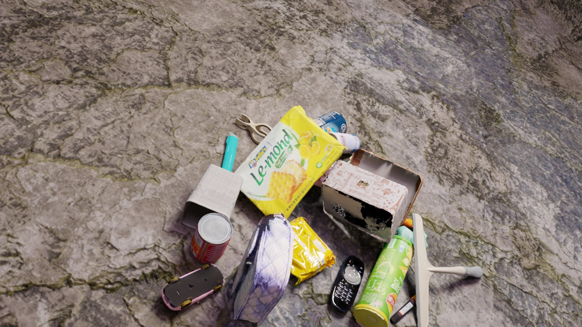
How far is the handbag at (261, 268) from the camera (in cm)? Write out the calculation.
Edge pixels: (283, 215), (240, 320)
Actual size ≈ 19.8 cm
Apparent size = √((283 - 240)² + (320 - 215)²) = 113 px
Focal length ≈ 420 px
Distance = focal length × actual size / apparent size = 420 × 19.8 / 113 = 73.6 cm
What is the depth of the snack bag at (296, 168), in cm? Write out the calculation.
Edge pixels: (321, 127), (253, 203)
Actual size ≈ 22.5 cm
Apparent size = √((321 - 253)² + (203 - 127)²) = 102 px
Distance = focal length × actual size / apparent size = 420 × 22.5 / 102 = 92.6 cm
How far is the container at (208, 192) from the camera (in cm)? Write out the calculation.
Edge pixels: (220, 167), (194, 228)
Actual size ≈ 13.8 cm
Apparent size = √((220 - 194)² + (228 - 167)²) = 66 px
Distance = focal length × actual size / apparent size = 420 × 13.8 / 66 = 87.8 cm
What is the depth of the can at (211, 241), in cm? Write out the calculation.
Edge pixels: (219, 213), (202, 264)
Actual size ≈ 10.1 cm
Apparent size = √((219 - 202)² + (264 - 213)²) = 54 px
Distance = focal length × actual size / apparent size = 420 × 10.1 / 54 = 78.6 cm
